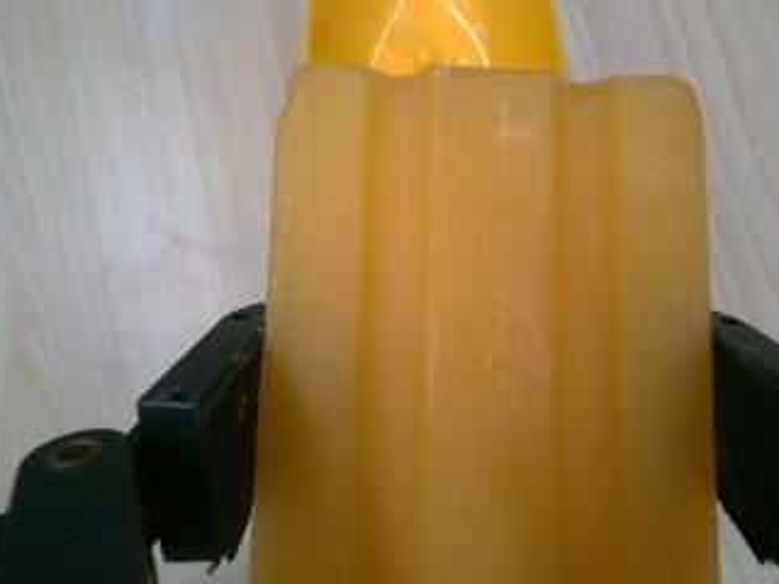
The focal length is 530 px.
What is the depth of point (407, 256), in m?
0.08
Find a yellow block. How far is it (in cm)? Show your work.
Position in the image: (485, 436)
Opposite edges: (268, 324), (707, 324)
Size in the image = 707 - 268 = 439 px
Physical size ≈ 6.8 cm
Distance = focal length · physical size / size in the image = 530 · 6.8 / 439 = 8.2 cm
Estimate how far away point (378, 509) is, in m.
0.08
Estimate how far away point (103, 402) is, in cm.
19.1
